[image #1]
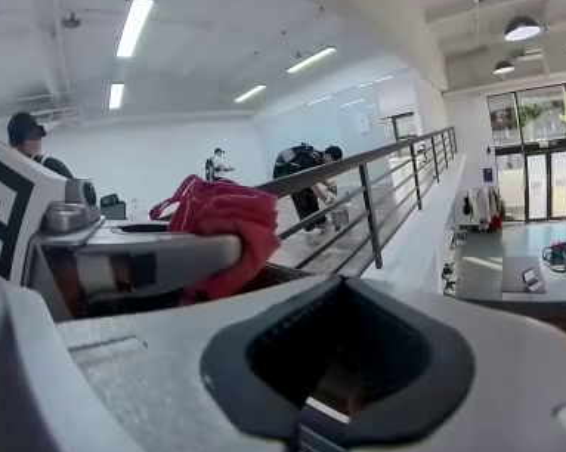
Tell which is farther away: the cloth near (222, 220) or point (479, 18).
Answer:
Point (479, 18).
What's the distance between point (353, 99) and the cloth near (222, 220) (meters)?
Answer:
Roughly 5.06 m.
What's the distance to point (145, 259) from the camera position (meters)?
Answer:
Roughly 0.13 m.
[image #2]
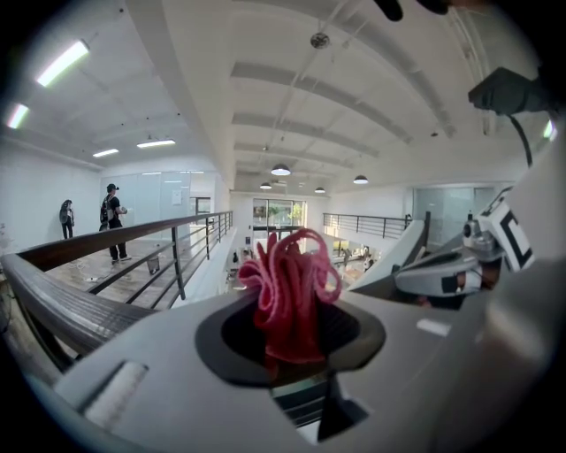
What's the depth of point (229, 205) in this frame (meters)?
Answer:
Roughly 6.86 m.
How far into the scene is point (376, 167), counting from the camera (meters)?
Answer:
Roughly 4.74 m.
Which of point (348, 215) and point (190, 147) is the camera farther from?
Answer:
Point (348, 215).
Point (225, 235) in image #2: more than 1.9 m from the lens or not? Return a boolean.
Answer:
True
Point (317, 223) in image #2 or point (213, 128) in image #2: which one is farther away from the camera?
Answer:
Point (317, 223) in image #2.
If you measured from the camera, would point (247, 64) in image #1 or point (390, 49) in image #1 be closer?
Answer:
Point (390, 49) in image #1.
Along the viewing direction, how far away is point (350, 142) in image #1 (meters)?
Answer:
Roughly 4.59 m.
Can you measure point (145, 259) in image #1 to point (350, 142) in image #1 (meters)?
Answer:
Roughly 5.09 m.
